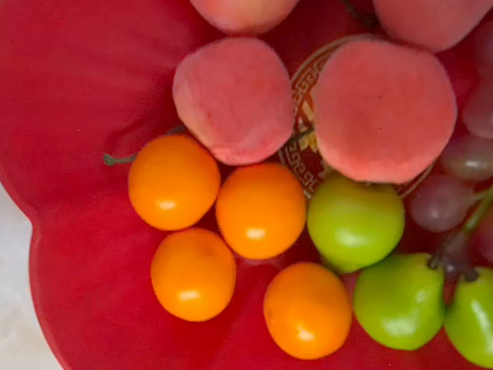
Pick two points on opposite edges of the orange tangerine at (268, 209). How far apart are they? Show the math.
Physical span ≈ 3.1 cm
Opposite edges: (218, 221), (305, 201)
Apparent span = √((305 - 218)² + (221 - 201)²) = 89 px
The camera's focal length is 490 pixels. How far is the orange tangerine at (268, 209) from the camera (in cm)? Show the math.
Distance = focal length × physical span / apparent span = 490 × 3.1 / 89 = 17.1 cm
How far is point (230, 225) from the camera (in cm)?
17.4
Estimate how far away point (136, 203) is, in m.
0.175
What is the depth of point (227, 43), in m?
0.156
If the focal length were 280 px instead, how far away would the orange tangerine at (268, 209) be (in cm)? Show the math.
Distance = focal length × physical span / apparent span = 280 × 3.1 / 89 = 9.8 cm
